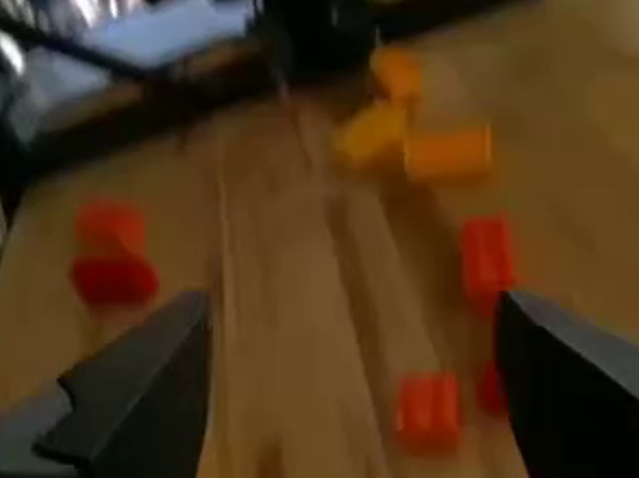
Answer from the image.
(1) In a right-to-left scan of the image, is the small red block at 116,281 met before or after the midpoint?
Options: after | before
Solution: after
(2) Which is nearer the right edge of the frame, the small orange block at 429,394 or the small red block at 116,281?
Options: the small orange block | the small red block
Solution: the small orange block
(3) Should the photographer's focus distance for the small orange block at 429,394 be set nearer or farther compared with that for the yellow block at 372,133?
Options: farther | nearer
Solution: nearer
(4) If the yellow block at 372,133 and the small orange block at 429,394 swapped places, would the yellow block at 372,133 end up closer to the camera than it is now?
Options: yes | no
Solution: yes
